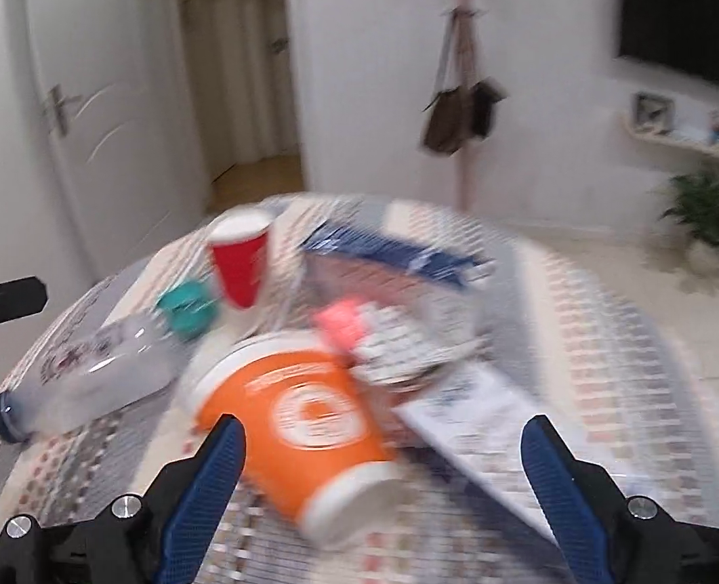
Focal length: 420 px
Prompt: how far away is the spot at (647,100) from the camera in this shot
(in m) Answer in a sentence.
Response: The spot at (647,100) is at a depth of 1.363 m.

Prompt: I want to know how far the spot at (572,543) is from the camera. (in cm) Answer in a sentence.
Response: In this image, the depth of the spot at (572,543) is roughly 6.5 cm.

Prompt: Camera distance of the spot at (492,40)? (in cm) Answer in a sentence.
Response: The distance between the lens and the spot at (492,40) is 142.0 cm.

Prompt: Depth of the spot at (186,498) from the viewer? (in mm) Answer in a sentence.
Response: Measured from the camera, the spot at (186,498) is 75 mm away.

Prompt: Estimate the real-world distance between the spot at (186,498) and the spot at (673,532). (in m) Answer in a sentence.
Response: The spot at (186,498) and the spot at (673,532) sit about 0.098 m from each other.

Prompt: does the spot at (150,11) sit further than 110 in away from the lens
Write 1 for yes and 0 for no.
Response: 0

